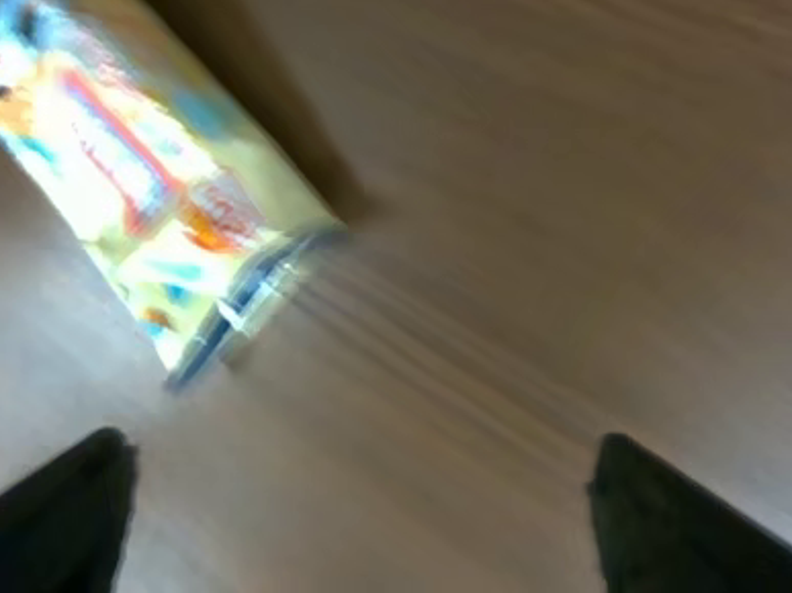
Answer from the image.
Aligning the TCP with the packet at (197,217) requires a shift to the left.
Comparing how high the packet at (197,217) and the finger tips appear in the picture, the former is higher.
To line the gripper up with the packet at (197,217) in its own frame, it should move 73 mm left and 49 mm down.
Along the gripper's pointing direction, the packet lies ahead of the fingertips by 197 mm.
